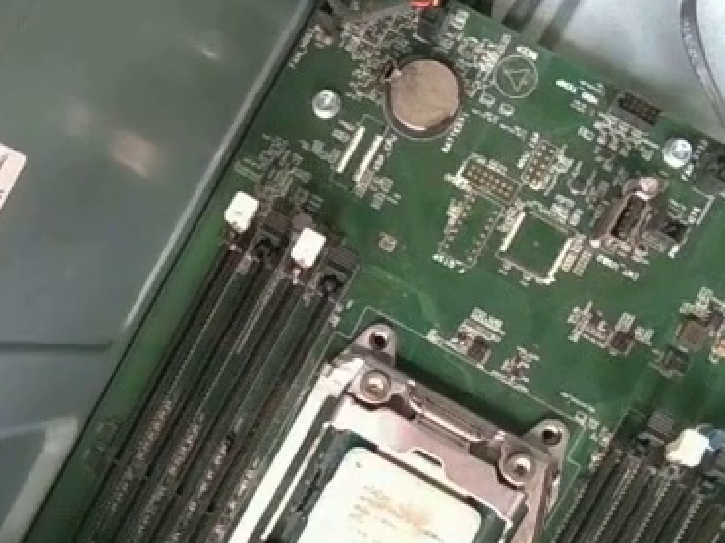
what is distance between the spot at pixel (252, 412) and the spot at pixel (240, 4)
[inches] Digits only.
4.2
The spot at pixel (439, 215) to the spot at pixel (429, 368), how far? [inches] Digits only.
1.7
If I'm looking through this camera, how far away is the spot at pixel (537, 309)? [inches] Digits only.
8.9
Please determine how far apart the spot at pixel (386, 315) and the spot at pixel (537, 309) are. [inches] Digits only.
1.7
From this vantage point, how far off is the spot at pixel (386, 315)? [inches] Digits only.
8.9
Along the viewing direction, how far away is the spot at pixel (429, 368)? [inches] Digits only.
8.8
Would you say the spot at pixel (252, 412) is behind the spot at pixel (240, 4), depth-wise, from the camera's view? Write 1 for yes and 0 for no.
1
